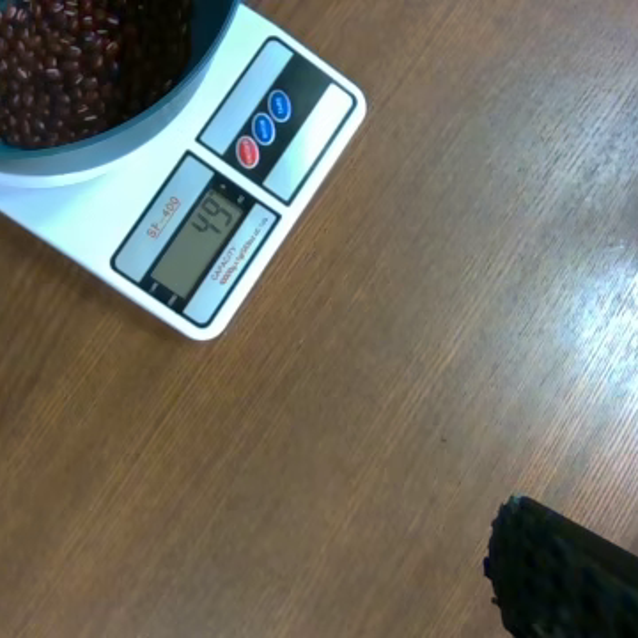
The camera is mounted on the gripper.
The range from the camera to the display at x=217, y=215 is 27.9cm.
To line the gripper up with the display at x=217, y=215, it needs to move 0.9cm left.
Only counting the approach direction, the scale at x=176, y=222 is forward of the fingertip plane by 19.8cm.
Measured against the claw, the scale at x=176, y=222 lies left.
